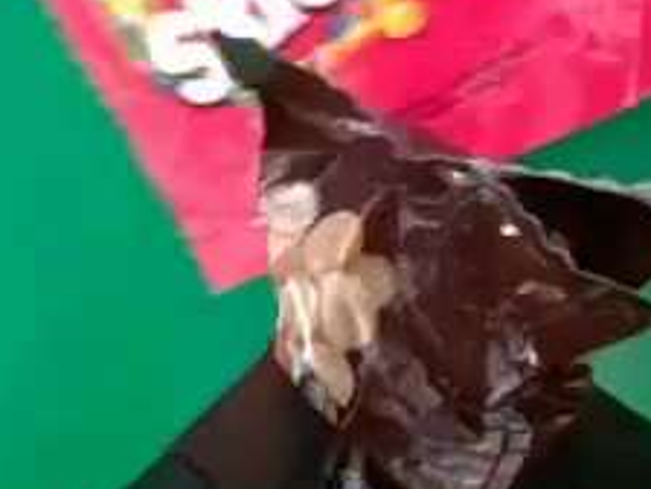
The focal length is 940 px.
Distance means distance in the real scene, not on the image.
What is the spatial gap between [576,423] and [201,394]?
0.334ft

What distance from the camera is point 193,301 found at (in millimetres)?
165

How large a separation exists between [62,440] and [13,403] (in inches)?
0.49

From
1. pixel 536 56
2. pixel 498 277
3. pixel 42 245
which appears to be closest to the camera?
pixel 498 277

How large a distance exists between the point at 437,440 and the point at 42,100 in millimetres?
105

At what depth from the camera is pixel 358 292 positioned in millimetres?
77

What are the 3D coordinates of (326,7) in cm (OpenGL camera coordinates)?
(0.0, 3.4, -13.3)

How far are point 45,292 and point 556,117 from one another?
9.7cm

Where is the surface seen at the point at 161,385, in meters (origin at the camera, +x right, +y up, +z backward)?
(-0.031, -0.026, -0.174)

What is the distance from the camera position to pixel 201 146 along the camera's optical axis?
0.149m

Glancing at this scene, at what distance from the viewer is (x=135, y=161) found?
0.516 feet

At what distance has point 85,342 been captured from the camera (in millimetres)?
175

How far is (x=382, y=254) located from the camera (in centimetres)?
7.6

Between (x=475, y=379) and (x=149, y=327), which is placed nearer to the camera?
(x=475, y=379)

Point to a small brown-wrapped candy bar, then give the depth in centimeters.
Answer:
[419, 344], 7.7 centimeters

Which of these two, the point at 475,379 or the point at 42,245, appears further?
the point at 42,245

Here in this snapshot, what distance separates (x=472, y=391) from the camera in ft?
0.254

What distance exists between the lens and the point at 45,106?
0.158m
